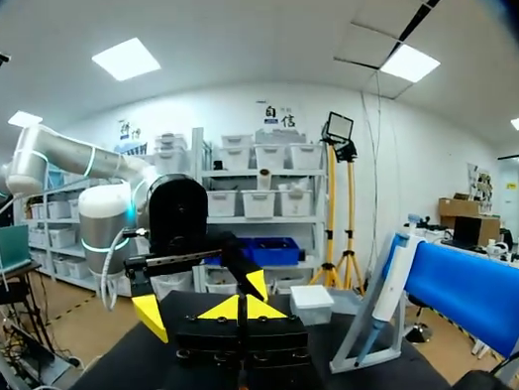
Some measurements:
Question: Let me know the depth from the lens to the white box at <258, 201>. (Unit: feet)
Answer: 5.7

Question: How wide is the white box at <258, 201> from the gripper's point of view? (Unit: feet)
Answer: 0.8

